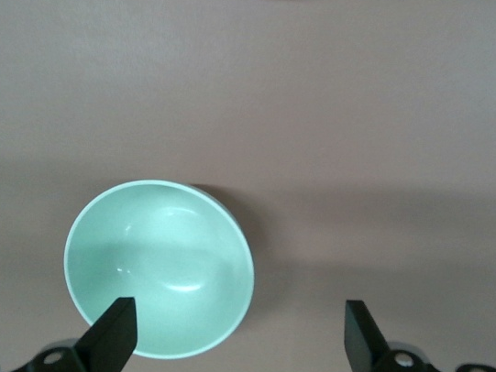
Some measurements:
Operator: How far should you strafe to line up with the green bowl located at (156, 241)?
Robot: 81 millimetres to the left or so.
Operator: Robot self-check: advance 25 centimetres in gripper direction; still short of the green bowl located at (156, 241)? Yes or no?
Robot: No
